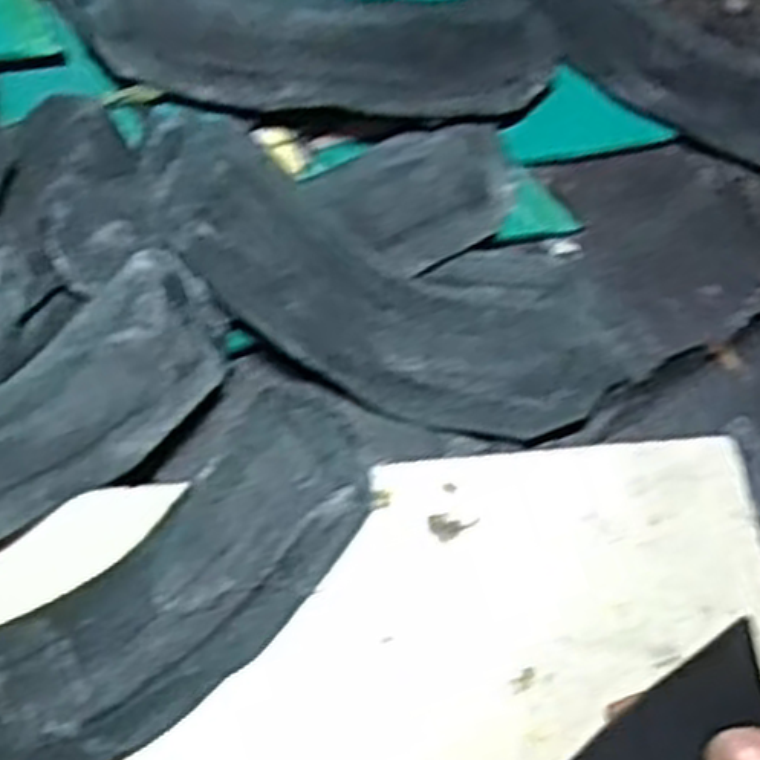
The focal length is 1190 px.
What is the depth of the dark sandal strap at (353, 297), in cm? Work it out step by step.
Edges: (155, 180), (625, 381)
Real span ~ 15.7 cm
Apparent span = sqrt((625 - 155)**2 + (381 - 180)**2) = 511 px
Distance = focal length * real span / apparent span = 1190 * 15.7 / 511 = 36.6 cm
